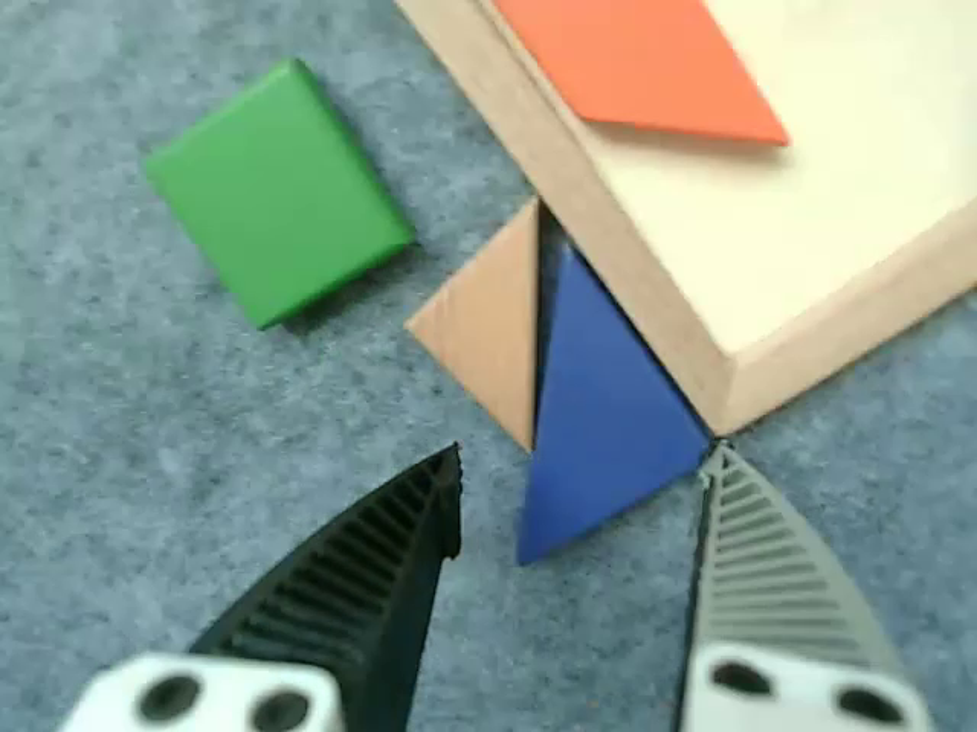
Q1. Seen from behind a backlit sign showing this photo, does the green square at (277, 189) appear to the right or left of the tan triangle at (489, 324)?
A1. right

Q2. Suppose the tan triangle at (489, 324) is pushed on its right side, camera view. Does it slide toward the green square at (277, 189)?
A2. yes

